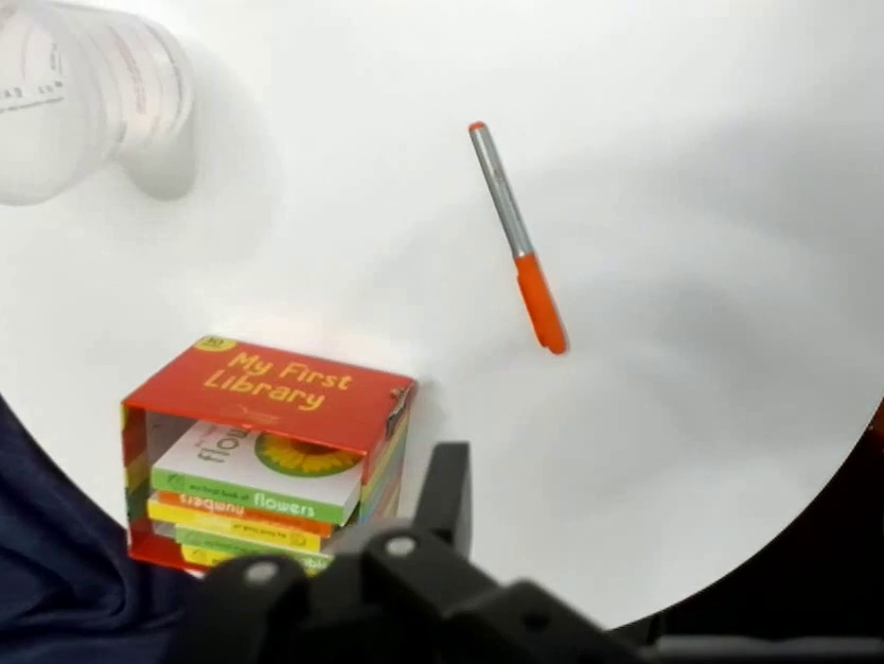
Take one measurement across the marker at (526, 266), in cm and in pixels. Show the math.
Physical size: about 14.0 cm
Endpoints: (475, 122), (557, 353)
Apparent size = sqrt((557 - 475)^2 + (353 - 122)^2) = 245 px
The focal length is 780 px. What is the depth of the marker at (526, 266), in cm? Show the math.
Depth = focal length * physical size / apparent size = 780 * 14.0 / 245 = 44.6 cm
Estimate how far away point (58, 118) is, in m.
0.366
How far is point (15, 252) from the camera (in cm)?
47.9
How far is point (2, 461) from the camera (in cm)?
66.1
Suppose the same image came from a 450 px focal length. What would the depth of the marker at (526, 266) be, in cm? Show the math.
Depth = focal length * physical size / apparent size = 450 * 14.0 / 245 = 25.7 cm
